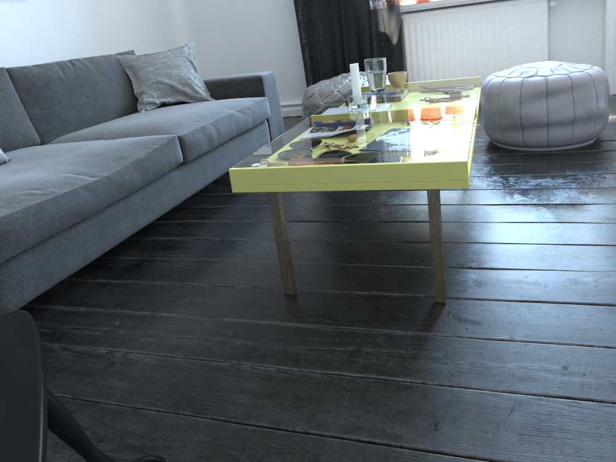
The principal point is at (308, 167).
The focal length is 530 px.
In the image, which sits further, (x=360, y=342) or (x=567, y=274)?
(x=567, y=274)

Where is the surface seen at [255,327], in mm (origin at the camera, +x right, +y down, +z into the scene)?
(-135, 414, 1375)

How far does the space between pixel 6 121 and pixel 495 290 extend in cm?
206

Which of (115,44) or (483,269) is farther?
(115,44)

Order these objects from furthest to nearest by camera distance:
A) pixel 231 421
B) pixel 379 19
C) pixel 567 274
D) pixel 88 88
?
pixel 379 19 → pixel 88 88 → pixel 567 274 → pixel 231 421

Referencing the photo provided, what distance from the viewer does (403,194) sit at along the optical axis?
2.22 metres

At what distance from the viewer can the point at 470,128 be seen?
7624 mm

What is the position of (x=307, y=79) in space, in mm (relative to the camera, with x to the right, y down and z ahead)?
(-2, -697, 4161)

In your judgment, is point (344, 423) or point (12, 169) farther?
point (12, 169)

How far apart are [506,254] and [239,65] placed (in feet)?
10.8

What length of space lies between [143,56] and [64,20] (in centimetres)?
58

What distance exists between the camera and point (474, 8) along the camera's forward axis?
3.77 meters

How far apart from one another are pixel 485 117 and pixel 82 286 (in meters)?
2.06

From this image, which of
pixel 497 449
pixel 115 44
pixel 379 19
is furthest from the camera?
pixel 379 19

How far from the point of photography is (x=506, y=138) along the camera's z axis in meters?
2.65

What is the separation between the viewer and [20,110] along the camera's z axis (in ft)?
7.80

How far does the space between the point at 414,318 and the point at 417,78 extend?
298cm

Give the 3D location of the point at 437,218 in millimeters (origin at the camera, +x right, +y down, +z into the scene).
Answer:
(320, 124, 1307)

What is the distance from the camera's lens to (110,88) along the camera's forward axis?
288 centimetres

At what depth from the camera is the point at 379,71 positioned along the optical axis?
2334 mm

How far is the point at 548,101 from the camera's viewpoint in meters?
2.48

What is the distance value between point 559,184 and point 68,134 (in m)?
2.22

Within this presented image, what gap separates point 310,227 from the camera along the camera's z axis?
1997 millimetres
